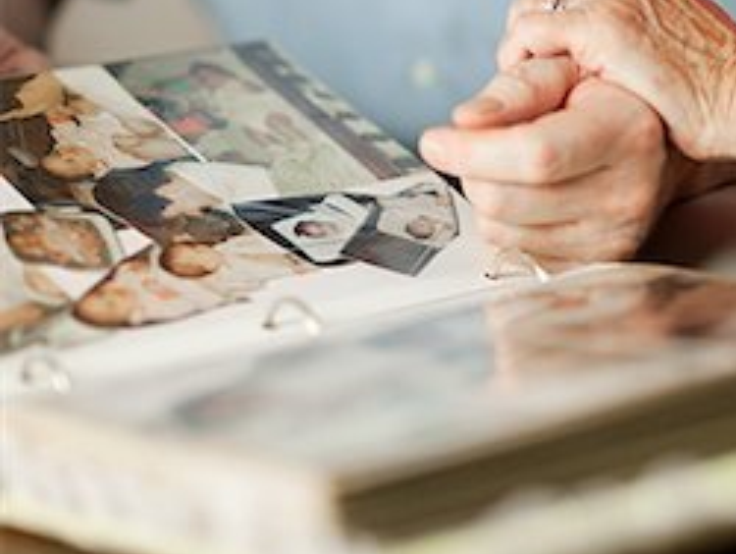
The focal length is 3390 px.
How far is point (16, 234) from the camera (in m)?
1.252
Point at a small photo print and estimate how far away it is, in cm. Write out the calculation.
Position in the image: (266, 119)
Endpoints: (113, 66), (413, 169)
Apparent size = sqrt((413 - 113)^2 + (169 - 66)^2) = 317 px
Real size: about 13.0 cm
Depth = focal length * real size / apparent size = 3390 * 13.0 / 317 = 139.0 cm
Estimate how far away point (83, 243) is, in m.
1.257
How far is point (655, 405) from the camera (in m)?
0.992
